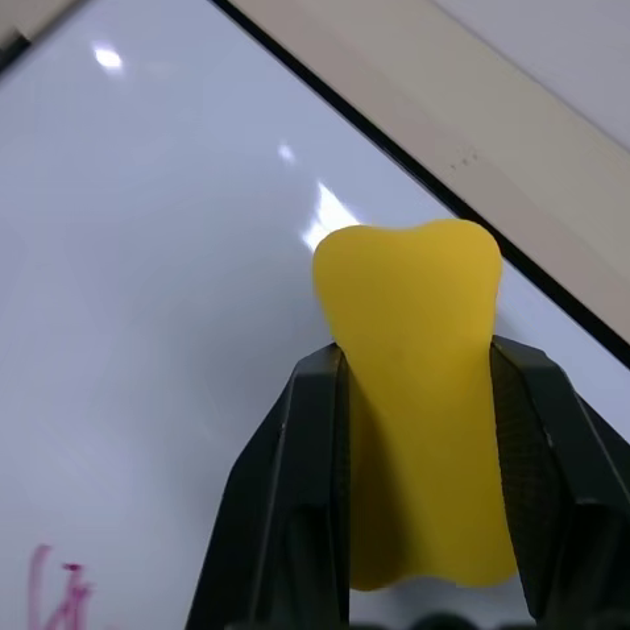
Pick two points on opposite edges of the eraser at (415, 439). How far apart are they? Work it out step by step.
True size ≈ 6.3 cm
Endpoints: (404, 228), (423, 575)
Apparent size = √((423 − 404)² + (575 − 228)²) = 348 px
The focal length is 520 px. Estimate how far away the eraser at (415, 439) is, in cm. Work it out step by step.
Depth = focal length × true size / apparent size = 520 × 6.3 / 348 = 9.4 cm
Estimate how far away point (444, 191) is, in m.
0.146
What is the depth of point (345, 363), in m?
0.092
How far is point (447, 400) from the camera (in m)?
0.090
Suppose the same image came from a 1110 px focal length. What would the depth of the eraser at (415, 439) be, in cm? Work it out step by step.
Depth = focal length × true size / apparent size = 1110 × 6.3 / 348 = 20.1 cm
